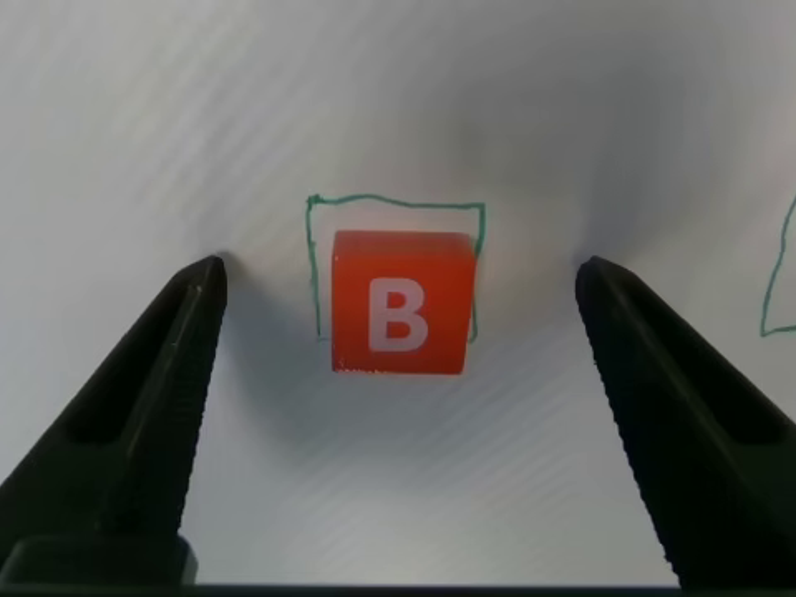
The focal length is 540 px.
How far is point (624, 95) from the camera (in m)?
0.11
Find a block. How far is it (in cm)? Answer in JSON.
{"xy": [403, 272], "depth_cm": 11.1}
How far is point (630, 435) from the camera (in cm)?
9.9
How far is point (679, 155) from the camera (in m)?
0.12
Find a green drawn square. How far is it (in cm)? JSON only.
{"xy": [315, 199], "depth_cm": 12.0}
